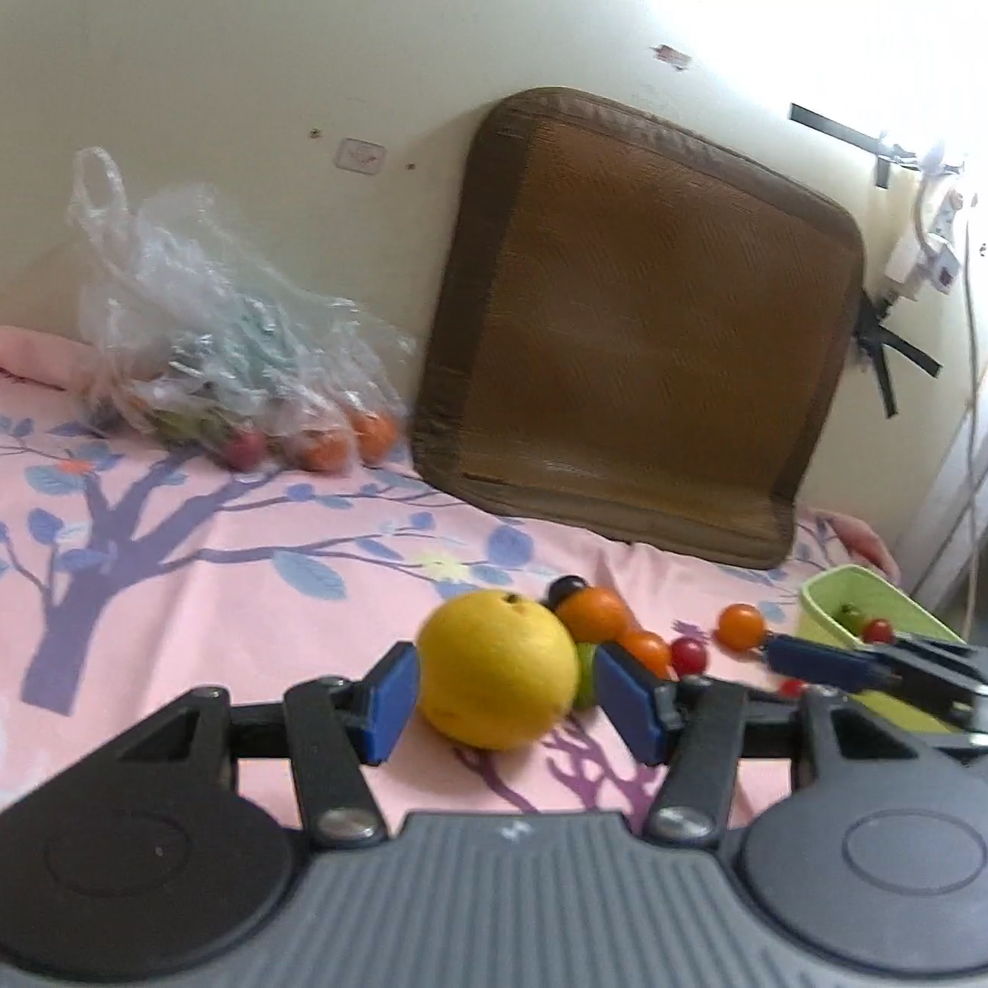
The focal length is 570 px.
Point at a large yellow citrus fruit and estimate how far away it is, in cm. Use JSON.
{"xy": [496, 669], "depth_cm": 18.3}
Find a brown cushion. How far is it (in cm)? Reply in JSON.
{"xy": [642, 334], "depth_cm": 42.3}
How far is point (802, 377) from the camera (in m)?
0.47
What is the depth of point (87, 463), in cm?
25.9
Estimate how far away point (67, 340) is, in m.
0.32
